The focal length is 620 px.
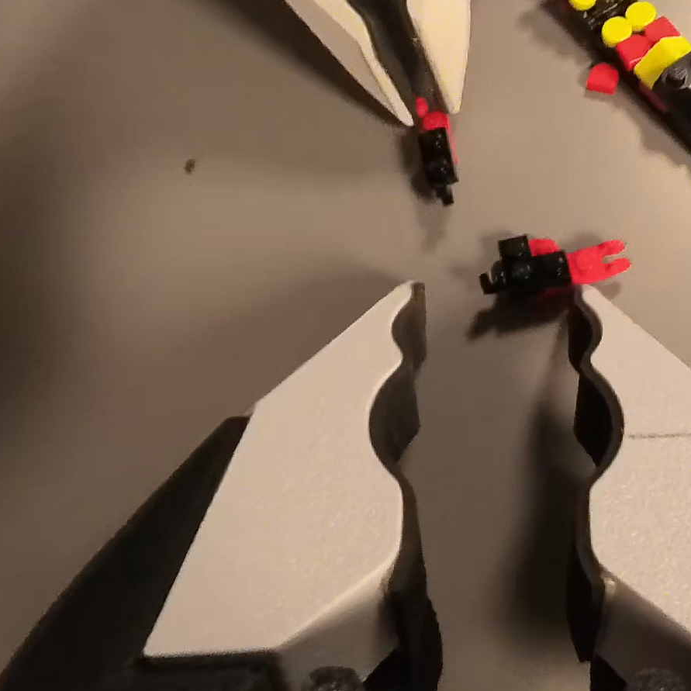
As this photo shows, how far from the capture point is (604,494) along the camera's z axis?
0.246 ft

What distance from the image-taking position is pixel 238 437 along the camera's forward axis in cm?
9.8

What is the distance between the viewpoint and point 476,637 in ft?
0.440

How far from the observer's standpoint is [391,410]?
0.336 feet

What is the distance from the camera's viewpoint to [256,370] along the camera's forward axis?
6.89 inches

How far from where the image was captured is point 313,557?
7.6 cm

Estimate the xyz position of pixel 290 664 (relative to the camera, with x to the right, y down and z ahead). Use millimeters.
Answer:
(-5, 33, 67)

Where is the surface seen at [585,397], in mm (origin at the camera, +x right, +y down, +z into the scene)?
(41, 9, 98)

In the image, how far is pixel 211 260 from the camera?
0.626 feet

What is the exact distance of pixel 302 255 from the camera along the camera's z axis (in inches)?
7.11

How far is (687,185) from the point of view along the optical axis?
145 mm
